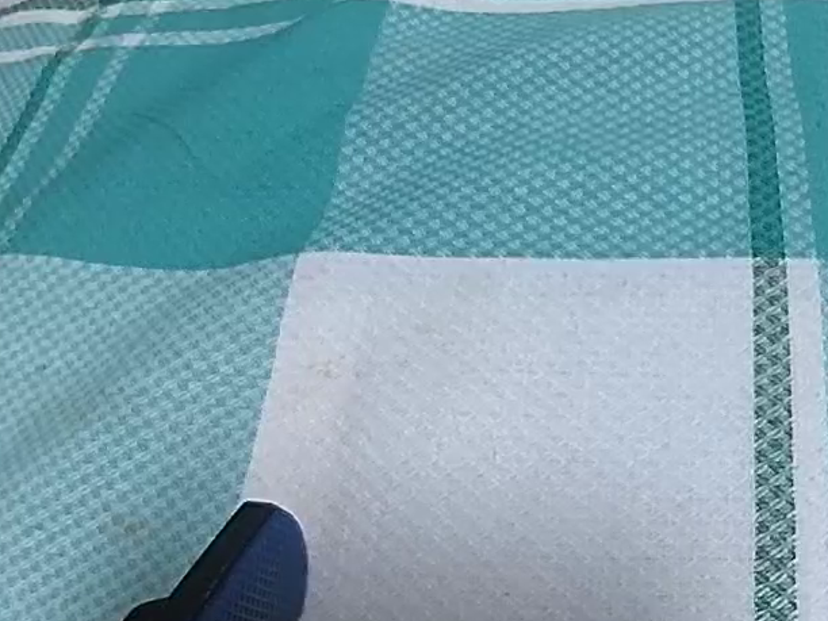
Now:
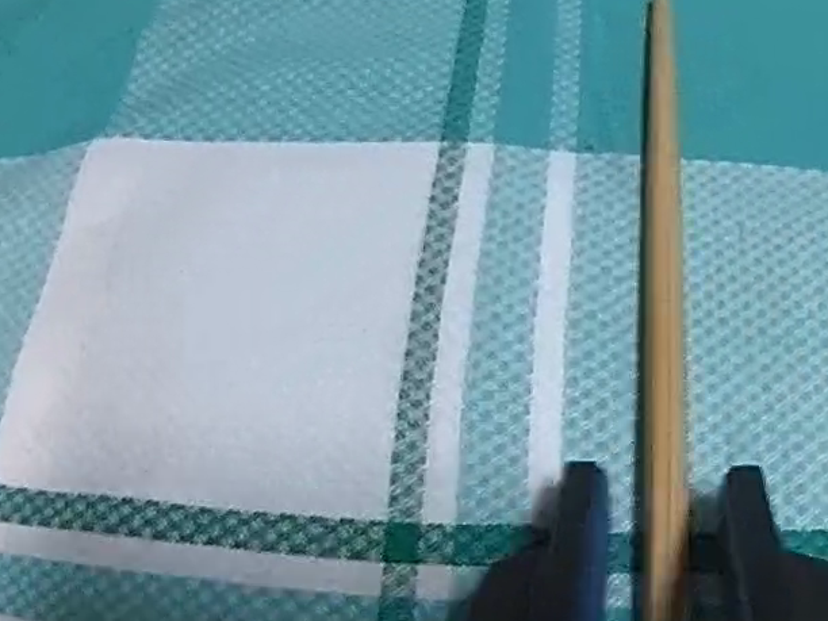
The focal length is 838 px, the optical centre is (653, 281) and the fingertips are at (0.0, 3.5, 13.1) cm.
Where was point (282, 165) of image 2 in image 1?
[560, 289]
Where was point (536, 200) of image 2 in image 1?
out of view
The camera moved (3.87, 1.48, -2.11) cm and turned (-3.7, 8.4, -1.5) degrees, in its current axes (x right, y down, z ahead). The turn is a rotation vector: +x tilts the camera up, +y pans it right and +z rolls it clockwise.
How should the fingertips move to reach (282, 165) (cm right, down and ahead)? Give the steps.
In image 1: (560, 289)
Lens distortion: too large to triangulate
Depth ≈ 15.3 cm
Right of the camera ≈ -7.3 cm
Down from the camera ≈ -2.3 cm
Offset = (right, down, depth) - fingertips = (-7.3, -2.3, 15.3) - (0.0, 3.5, 13.1) = (-7.3, -5.8, 2.2) cm
Between the fingers? no
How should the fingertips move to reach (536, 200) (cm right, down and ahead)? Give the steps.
In image 1: out of view, so can't triangulate
Depth ≈ 15.6 cm
Right of the camera = (x - centre x) * depth / focal length = (536 - 653) * 15.6 / 838 = -2.2 cm
Down from the camera = (y - centre y) * depth / focal length = (200 - 281) * 15.6 / 838 = -1.5 cm
Offset = (right, down, depth) - fingertips = (-2.2, -1.5, 15.6) - (0.0, 3.5, 13.1) = (-2.2, -5.0, 2.5) cm
Between the fingers? no
